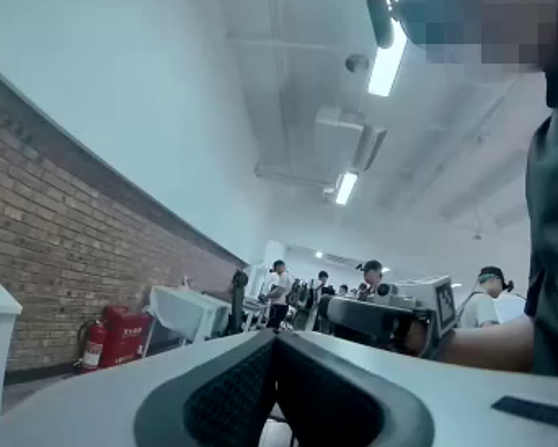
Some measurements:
which is deeper point <126, 193> or point <196, 230>
Answer in a sentence.
It would be point <196, 230>.
which is deeper point <142, 142> or point <229, 209>
Answer in a sentence.
It would be point <229, 209>.
which is deeper point <301, 240> or point <51, 186>
Answer in a sentence.
It would be point <301, 240>.
What's the depth of point <439, 144> in this frame? Tell me briefly.
2.81 meters from the camera.
Next, the distance between point <142, 142> and point <229, 209>. Tell me briefly.
~1.92 meters
